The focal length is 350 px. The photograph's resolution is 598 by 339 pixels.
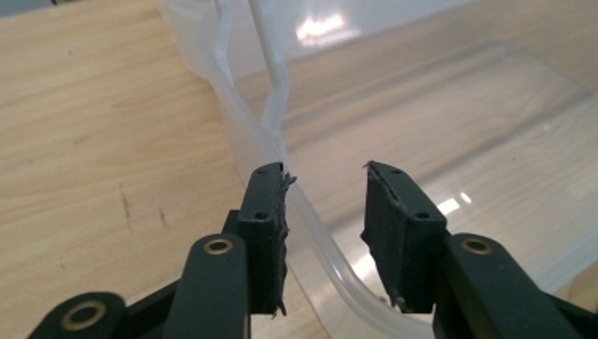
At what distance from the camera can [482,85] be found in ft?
1.012

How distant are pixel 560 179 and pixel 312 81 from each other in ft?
0.665

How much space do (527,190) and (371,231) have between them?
0.657 ft

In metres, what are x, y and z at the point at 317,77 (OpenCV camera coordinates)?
(0.016, -0.082, 0.308)

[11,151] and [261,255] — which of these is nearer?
[261,255]

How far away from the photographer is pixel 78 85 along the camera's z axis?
0.293 metres

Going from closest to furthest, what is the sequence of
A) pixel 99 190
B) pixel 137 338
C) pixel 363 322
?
pixel 137 338
pixel 363 322
pixel 99 190

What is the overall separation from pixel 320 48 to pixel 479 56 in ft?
0.498

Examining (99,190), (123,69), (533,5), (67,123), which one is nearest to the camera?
(99,190)

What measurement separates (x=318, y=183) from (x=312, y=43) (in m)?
0.162

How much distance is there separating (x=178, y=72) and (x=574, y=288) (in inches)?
12.93

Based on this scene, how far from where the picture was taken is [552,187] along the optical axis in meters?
0.248

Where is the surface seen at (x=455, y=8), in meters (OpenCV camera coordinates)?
(0.171, -0.176, 0.381)

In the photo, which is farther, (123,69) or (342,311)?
(123,69)

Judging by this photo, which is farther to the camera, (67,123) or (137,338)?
(67,123)

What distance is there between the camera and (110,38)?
33.1 cm

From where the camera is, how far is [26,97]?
0.283 m

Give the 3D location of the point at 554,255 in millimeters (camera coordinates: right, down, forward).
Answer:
(159, 54, 218)

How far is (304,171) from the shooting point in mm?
249

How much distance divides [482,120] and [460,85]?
42 mm

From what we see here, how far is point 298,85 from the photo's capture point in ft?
0.988

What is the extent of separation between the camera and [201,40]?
0.332 meters

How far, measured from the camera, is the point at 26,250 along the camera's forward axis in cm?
20.9
